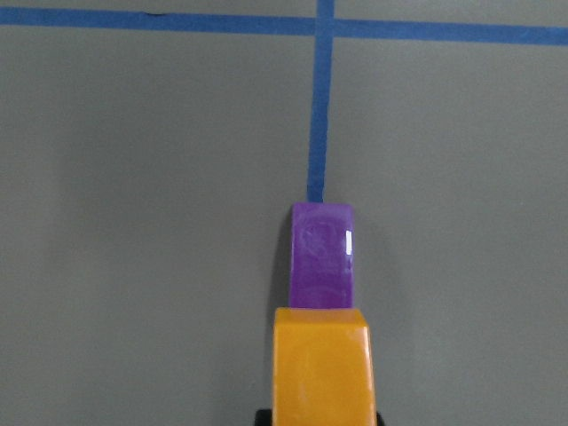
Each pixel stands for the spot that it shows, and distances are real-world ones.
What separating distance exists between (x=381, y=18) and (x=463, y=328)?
7.14 inches

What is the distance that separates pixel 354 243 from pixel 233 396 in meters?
0.114

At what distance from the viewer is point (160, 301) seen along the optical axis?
0.240 metres

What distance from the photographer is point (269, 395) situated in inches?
9.43

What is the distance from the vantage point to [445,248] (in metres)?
0.233

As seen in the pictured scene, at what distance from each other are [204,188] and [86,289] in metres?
0.092

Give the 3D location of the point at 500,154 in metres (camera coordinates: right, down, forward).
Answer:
(0.121, -0.032, 0.229)

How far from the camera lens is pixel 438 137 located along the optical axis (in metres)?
0.230

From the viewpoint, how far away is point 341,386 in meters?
0.140

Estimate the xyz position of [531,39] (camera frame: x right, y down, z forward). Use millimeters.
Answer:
(136, -95, 226)

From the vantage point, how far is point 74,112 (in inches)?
9.34

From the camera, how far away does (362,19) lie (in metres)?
0.229

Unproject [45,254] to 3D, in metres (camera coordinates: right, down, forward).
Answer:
(-0.141, 0.025, 0.241)

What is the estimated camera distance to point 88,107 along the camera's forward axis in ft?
0.777

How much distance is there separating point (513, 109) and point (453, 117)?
33 mm

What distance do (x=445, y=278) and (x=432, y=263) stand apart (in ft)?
0.037

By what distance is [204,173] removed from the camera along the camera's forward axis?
0.236m

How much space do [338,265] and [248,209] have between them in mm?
64
